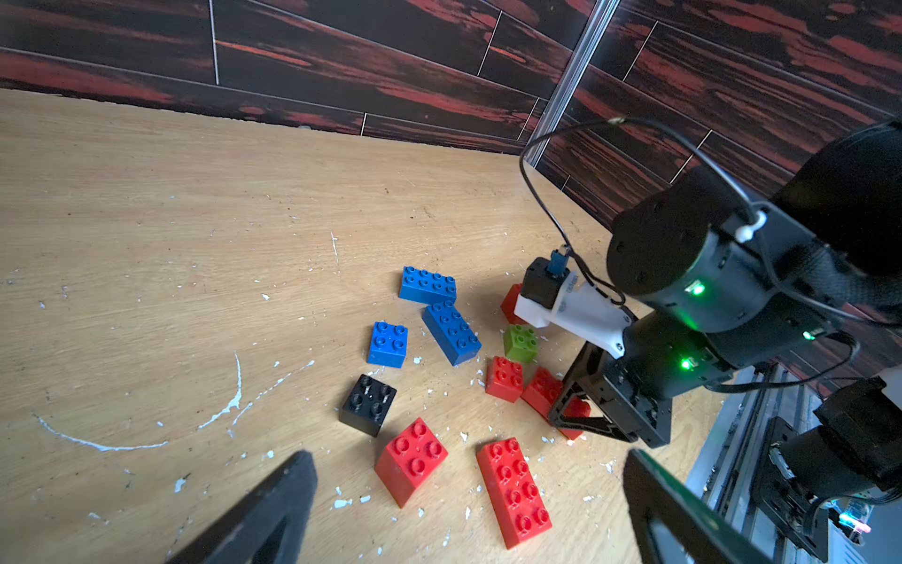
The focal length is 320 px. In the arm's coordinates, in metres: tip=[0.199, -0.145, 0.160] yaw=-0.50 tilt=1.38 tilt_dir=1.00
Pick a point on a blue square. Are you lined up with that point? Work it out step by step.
Blue square: pixel (390, 335)
Where the gripper would land if lowered straight down: below the picture
Offset right in the picture ≈ -0.016 m
Offset up in the picture ≈ 0.152 m
Picture right, in the arm's axes = (cos(yaw), sin(yaw)) = (cos(-0.50), sin(-0.50)) = (0.878, -0.479)
Picture up, in the arm's axes = (-sin(yaw), cos(yaw)) = (0.479, 0.878)
Move = offset right × picture right + offset up × picture up = -0.016 × (0.878, -0.479) + 0.152 × (0.479, 0.878) = (0.059, 0.141) m
Target = tip + move = (0.199, -0.145) + (0.059, 0.141) = (0.258, -0.004) m
Length of the move = √(0.059² + 0.141²) = 0.153 m
Lined up (within 0.02 m)? 0.153 ≥ 0.02, so no
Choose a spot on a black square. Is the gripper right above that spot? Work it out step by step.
Black square: pixel (364, 410)
Where the gripper would land if lowered straight down: below the picture
Offset right in the picture ≈ -0.023 m
Offset up in the picture ≈ 0.084 m
Picture right, in the arm's axes = (cos(yaw), sin(yaw)) = (cos(-0.50), sin(-0.50)) = (0.878, -0.479)
Picture up, in the arm's axes = (-sin(yaw), cos(yaw)) = (0.479, 0.878)
Move = offset right × picture right + offset up × picture up = -0.023 × (0.878, -0.479) + 0.084 × (0.479, 0.878) = (0.020, 0.085) m
Target = tip + move = (0.199, -0.145) + (0.020, 0.085) = (0.219, -0.060) m
Length of the move = √(0.020² + 0.085²) = 0.087 m
Lined up (within 0.02 m)? 0.087 ≥ 0.02, so no
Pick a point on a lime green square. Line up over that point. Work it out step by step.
Lime green square: pixel (521, 343)
Where the gripper would land if lowered straight down: below the picture
Offset right in the picture ≈ 0.123 m
Offset up in the picture ≈ 0.186 m
Picture right, in the arm's axes = (cos(yaw), sin(yaw)) = (cos(-0.50), sin(-0.50)) = (0.878, -0.479)
Picture up, in the arm's axes = (-sin(yaw), cos(yaw)) = (0.479, 0.878)
Move = offset right × picture right + offset up × picture up = 0.123 × (0.878, -0.479) + 0.186 × (0.479, 0.878) = (0.197, 0.104) m
Target = tip + move = (0.199, -0.145) + (0.197, 0.104) = (0.396, -0.041) m
Length of the move = √(0.197² + 0.104²) = 0.223 m
Lined up before the move (within 0.02 m)? 0.223 ≥ 0.02, so no
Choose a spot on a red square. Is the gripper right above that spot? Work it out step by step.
Red square: pixel (505, 371)
Where the gripper would land if lowered straight down: below the picture
Offset right in the picture ≈ 0.101 m
Offset up in the picture ≈ 0.150 m
Picture right, in the arm's axes = (cos(yaw), sin(yaw)) = (cos(-0.50), sin(-0.50)) = (0.878, -0.479)
Picture up, in the arm's axes = (-sin(yaw), cos(yaw)) = (0.479, 0.878)
Move = offset right × picture right + offset up × picture up = 0.101 × (0.878, -0.479) + 0.150 × (0.479, 0.878) = (0.161, 0.083) m
Target = tip + move = (0.199, -0.145) + (0.161, 0.083) = (0.360, -0.062) m
Length of the move = √(0.161² + 0.083²) = 0.181 m
Lined up (within 0.02 m)? 0.181 ≥ 0.02, so no
